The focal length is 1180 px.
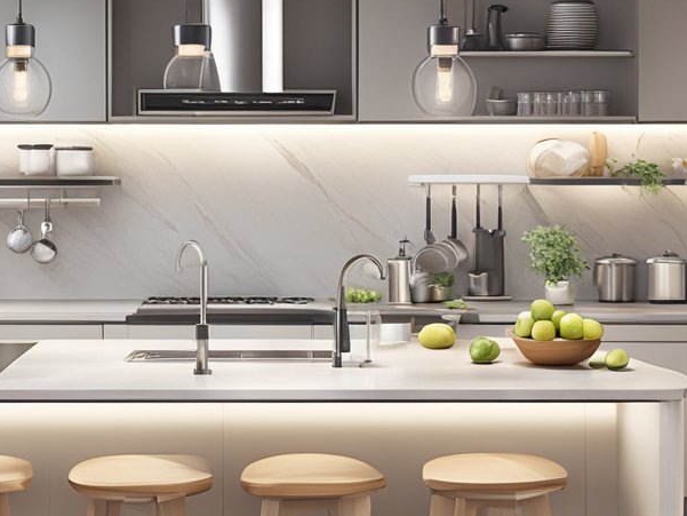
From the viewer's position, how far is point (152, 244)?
19.2ft

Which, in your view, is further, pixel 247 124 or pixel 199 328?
pixel 247 124

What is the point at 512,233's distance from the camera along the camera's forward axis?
6.04 meters

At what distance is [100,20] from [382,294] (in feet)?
6.19

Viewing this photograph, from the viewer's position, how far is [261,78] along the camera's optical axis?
536 cm

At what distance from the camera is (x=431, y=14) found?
561 centimetres

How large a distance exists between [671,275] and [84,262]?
282 cm

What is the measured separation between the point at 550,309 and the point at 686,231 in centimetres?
270

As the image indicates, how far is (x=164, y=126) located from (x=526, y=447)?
290 cm

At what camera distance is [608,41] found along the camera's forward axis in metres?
6.00

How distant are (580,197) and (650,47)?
80 cm

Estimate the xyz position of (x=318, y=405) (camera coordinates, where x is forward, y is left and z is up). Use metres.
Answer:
(3.51, 0.08, -0.43)

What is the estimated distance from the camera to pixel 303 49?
5.81 meters

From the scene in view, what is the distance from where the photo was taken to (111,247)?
581 cm

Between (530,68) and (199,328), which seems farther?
(530,68)

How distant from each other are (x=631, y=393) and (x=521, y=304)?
2.50 metres

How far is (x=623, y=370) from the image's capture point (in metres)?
3.56

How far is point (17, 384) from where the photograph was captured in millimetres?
3100

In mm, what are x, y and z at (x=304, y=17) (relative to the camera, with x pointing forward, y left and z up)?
(5796, 190, 1181)

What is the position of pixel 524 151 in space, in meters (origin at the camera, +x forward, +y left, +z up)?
(6.01, -0.88, 0.53)
